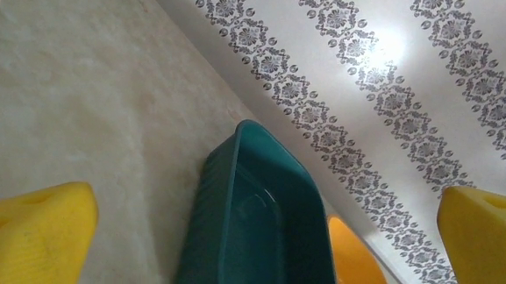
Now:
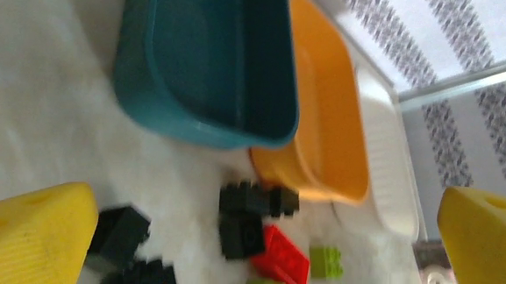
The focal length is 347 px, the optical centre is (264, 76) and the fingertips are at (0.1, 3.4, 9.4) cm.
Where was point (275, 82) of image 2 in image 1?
out of view
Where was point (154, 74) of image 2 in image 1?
out of view
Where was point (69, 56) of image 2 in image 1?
[141, 272]
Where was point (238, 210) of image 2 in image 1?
out of view
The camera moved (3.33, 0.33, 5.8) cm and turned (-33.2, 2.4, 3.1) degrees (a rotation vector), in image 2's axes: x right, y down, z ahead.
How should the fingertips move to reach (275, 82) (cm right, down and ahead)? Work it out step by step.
In image 1: out of view, so can't triangulate
Depth by eye ≈ 34.2 cm
Right of the camera = (x - centre x) * depth / focal length = (275 - 264) * 34.2 / 347 = 1.1 cm
Down from the camera = (y - centre y) * depth / focal length = (82 - 76) * 34.2 / 347 = 0.6 cm
Offset = (right, down, depth) - fingertips = (1.1, 0.6, 34.2) - (0.1, 3.4, 9.4) = (1.0, -2.8, 24.8) cm
Between the fingers? no
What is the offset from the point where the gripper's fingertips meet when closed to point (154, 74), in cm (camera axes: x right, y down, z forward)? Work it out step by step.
In image 1: out of view, so can't triangulate
Depth by eye ≈ 20.5 cm
Right of the camera = (x - centre x) * depth / focal length = (154 - 264) * 20.5 / 347 = -6.5 cm
Down from the camera = (y - centre y) * depth / focal length = (74 - 76) * 20.5 / 347 = -0.1 cm
Offset = (right, down, depth) - fingertips = (-6.5, -0.1, 20.5) - (0.1, 3.4, 9.4) = (-6.6, -3.5, 11.1) cm
Between the fingers? no
